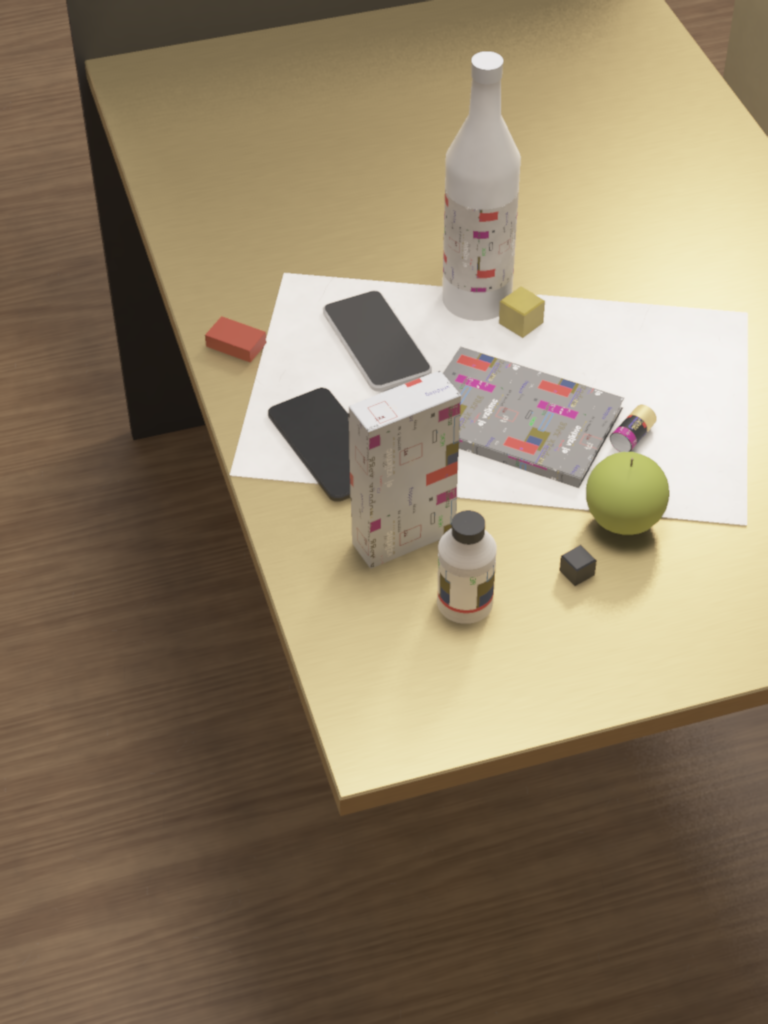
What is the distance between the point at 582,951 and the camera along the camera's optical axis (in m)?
2.203

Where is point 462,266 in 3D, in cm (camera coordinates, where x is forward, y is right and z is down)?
(191.0, 8.2, -25.7)

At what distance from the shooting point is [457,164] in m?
1.828

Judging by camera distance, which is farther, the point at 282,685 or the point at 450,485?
the point at 282,685

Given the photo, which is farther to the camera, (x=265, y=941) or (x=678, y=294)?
(x=265, y=941)

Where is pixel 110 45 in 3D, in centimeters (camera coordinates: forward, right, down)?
(229.6, -34.5, -58.8)

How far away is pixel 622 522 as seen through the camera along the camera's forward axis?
1.709 m

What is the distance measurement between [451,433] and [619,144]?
0.680 m

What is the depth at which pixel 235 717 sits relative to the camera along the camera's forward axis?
244.2cm

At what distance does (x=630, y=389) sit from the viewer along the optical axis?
1.886 m

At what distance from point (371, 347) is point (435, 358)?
0.068 meters

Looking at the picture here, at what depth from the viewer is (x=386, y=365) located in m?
1.900

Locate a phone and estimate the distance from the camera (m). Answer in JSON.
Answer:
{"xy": [376, 340], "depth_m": 1.927}

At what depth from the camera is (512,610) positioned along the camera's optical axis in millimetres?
1689

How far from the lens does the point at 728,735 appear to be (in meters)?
2.418

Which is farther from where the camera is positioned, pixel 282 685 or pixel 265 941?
pixel 282 685

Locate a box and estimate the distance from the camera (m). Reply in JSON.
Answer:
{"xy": [404, 467], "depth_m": 1.647}

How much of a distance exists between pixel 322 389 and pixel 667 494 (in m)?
0.383

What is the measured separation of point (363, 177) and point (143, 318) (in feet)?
1.975
